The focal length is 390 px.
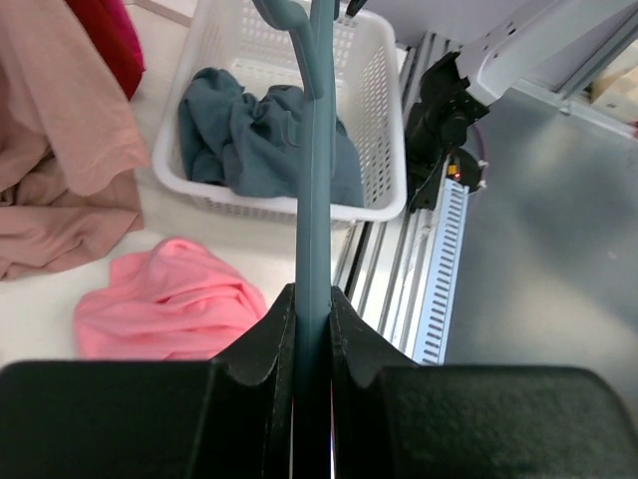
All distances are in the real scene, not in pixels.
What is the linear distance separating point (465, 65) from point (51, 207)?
0.488 m

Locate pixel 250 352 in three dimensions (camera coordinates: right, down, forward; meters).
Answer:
(-0.015, 0.023, 0.082)

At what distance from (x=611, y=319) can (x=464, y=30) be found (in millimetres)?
564

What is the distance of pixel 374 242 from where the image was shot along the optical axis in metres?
0.515

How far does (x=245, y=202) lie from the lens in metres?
0.377

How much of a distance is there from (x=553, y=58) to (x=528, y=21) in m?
0.401

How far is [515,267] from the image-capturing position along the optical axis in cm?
55.0

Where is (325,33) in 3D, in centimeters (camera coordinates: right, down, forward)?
(0.2, -7.8, 14.4)

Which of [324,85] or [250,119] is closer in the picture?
[324,85]

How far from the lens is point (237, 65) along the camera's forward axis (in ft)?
1.946

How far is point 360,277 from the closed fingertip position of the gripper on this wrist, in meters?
0.343

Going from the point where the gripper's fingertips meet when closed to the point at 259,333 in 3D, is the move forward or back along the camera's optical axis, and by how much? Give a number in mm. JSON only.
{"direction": "back", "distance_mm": 55}

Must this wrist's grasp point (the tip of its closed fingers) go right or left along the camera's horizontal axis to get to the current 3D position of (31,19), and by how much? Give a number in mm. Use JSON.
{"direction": "left", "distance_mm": 168}

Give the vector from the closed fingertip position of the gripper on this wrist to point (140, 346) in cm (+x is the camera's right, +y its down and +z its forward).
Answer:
(-15.6, 7.1, 18.8)

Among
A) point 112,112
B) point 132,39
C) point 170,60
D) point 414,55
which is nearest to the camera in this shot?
point 112,112

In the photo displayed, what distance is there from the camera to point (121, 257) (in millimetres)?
425

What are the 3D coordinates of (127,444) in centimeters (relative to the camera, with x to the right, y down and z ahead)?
(-1.5, 1.5, 2.9)

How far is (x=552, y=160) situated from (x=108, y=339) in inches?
28.16

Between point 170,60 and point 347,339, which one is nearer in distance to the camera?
point 347,339

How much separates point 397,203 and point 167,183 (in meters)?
0.233

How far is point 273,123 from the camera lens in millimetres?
406

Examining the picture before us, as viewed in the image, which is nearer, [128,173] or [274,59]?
[128,173]

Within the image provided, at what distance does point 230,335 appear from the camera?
346 mm

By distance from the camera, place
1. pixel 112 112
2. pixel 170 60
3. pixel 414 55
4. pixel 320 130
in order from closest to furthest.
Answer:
pixel 320 130 < pixel 112 112 < pixel 170 60 < pixel 414 55

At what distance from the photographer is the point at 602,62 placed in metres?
0.682

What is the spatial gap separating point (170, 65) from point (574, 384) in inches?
25.64

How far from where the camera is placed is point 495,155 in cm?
64.1
